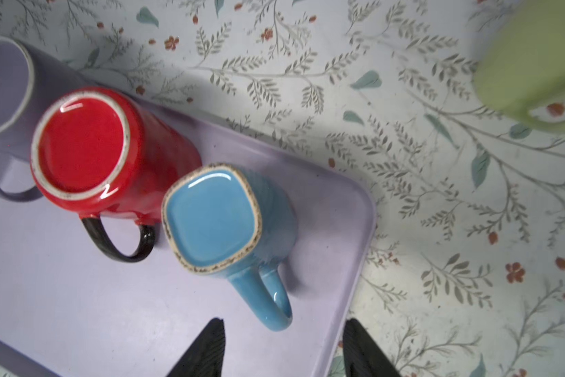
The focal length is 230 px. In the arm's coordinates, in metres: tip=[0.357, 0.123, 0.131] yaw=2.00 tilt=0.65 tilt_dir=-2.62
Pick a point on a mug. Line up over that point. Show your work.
Mug: at (229, 221)
Spot straight below the gripper: (292, 283)
Offset right in the image ≈ -0.027 m
Offset up in the image ≈ 0.044 m
Image right, in the arm's axes = (cos(yaw), sin(yaw)) = (cos(2.00), sin(2.00)) = (-0.416, 0.909)
Image up, in the arm's axes = (-sin(yaw), cos(yaw)) = (-0.909, -0.416)
Move = offset right · image right + offset up · image up = -0.027 · (-0.416, 0.909) + 0.044 · (-0.909, -0.416) = (-0.029, -0.043) m
New position = tip + move = (0.357, 0.123) + (-0.029, -0.043) = (0.328, 0.080) m
Length of the move = √((-0.029)² + (-0.043)²) = 0.052 m
Lined up before moving (within 0.02 m)? 0.052 ≥ 0.02, so no
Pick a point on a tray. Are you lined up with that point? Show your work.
Tray: at (90, 323)
Spot straight below the gripper: (292, 283)
Offset right in the image ≈ -0.193 m
Offset up in the image ≈ -0.035 m
Image right, in the arm's axes = (cos(yaw), sin(yaw)) = (cos(2.00), sin(2.00)) = (-0.416, 0.909)
Image up, in the arm's axes = (-sin(yaw), cos(yaw)) = (-0.909, -0.416)
Move = offset right · image right + offset up · image up = -0.193 · (-0.416, 0.909) + (-0.035) · (-0.909, -0.416) = (0.112, -0.161) m
New position = tip + move = (0.357, 0.123) + (0.112, -0.161) = (0.469, -0.038) m
Length of the move = √(0.112² + (-0.161)²) = 0.196 m
Lined up (within 0.02 m)? 0.196 ≥ 0.02, so no
